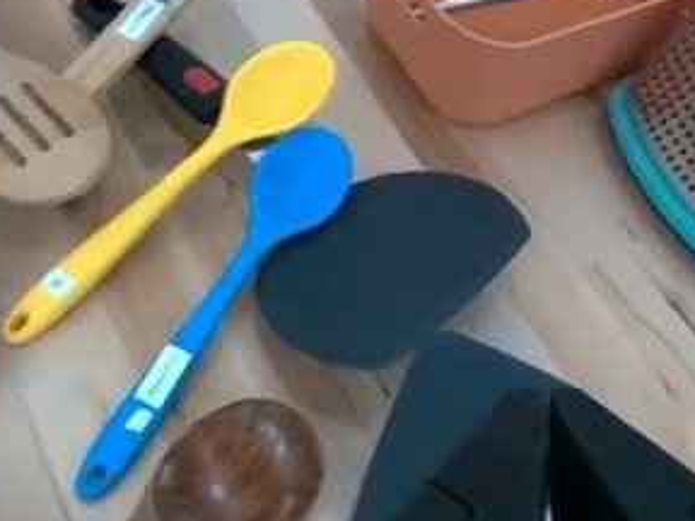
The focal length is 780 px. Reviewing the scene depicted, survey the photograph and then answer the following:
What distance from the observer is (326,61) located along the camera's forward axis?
413 millimetres

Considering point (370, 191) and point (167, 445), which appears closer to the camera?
point (167, 445)

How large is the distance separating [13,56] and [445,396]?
262mm

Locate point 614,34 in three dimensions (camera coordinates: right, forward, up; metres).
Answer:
(0.142, 0.405, 0.121)

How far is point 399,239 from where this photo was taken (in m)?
0.378

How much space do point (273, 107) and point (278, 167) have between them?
3.2cm

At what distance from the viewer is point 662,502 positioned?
6.6 centimetres

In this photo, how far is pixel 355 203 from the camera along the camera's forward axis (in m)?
0.401

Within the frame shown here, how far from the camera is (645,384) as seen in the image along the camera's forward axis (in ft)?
1.221

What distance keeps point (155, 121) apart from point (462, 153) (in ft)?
0.537

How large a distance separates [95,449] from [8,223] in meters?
0.126

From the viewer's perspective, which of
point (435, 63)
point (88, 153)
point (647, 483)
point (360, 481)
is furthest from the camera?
point (435, 63)

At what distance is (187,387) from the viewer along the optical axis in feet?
1.180

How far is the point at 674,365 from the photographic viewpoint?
0.379m

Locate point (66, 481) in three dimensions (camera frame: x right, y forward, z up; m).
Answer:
(-0.112, 0.336, -0.090)

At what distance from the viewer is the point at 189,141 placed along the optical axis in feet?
1.410

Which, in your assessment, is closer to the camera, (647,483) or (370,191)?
(647,483)

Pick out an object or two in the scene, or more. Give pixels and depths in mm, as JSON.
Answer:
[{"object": "black turner", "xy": [389, 266], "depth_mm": 367}]
